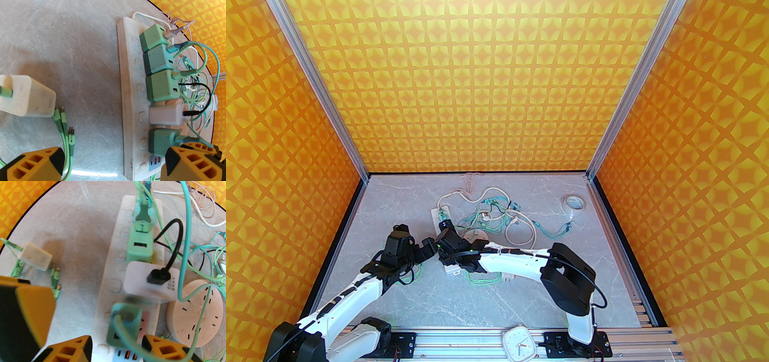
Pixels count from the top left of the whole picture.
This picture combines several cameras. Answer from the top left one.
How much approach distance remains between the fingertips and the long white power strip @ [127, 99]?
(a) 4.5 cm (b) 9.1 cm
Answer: (b) 9.1 cm
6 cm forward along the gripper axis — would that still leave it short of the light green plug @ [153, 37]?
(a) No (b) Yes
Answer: (b) Yes
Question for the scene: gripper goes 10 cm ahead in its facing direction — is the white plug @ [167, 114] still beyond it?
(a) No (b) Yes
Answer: (a) No
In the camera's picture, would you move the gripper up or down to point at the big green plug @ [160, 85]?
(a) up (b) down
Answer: (a) up
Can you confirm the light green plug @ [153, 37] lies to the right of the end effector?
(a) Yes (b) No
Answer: (a) Yes
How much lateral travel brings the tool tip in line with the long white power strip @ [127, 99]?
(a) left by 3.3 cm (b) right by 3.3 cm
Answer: (b) right by 3.3 cm
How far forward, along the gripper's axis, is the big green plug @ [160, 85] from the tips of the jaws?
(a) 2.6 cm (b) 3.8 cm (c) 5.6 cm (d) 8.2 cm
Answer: (d) 8.2 cm
